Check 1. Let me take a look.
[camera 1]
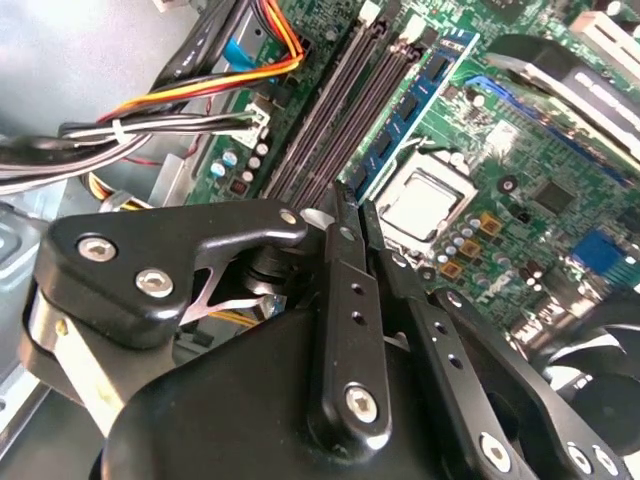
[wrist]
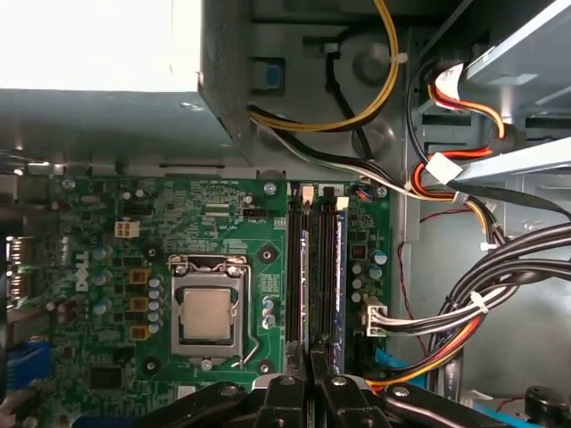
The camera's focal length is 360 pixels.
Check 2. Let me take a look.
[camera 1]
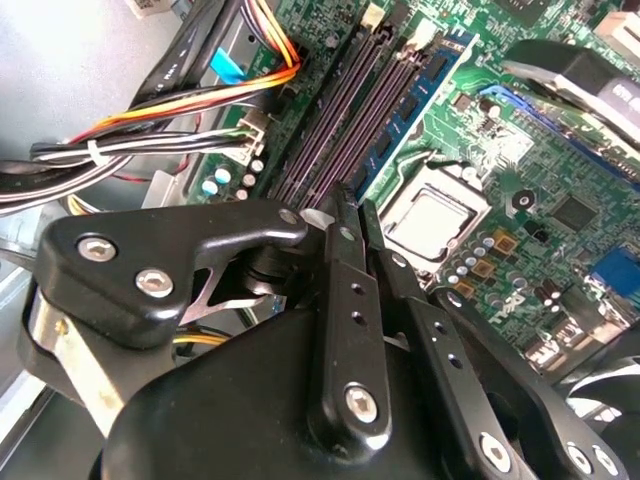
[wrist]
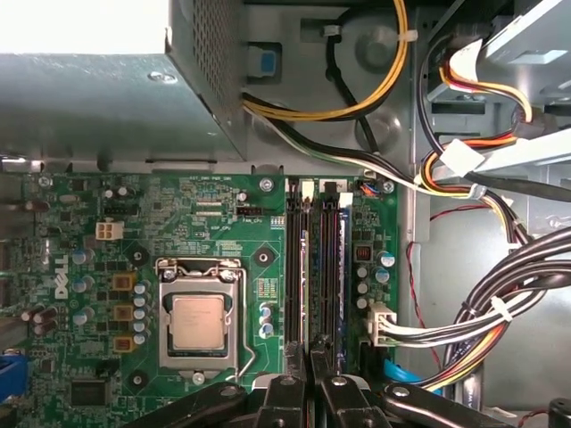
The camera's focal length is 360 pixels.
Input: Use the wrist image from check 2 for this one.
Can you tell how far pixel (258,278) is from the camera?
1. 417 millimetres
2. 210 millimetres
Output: 2. 210 millimetres
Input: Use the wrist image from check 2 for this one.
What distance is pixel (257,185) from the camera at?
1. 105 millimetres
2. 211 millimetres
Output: 2. 211 millimetres
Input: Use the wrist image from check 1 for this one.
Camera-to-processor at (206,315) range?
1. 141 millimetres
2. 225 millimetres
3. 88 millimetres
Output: 2. 225 millimetres
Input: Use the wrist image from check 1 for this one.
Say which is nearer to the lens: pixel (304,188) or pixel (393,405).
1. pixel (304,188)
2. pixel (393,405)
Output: 2. pixel (393,405)
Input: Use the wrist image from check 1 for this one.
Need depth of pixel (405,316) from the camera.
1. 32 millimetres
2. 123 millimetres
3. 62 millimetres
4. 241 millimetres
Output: 4. 241 millimetres
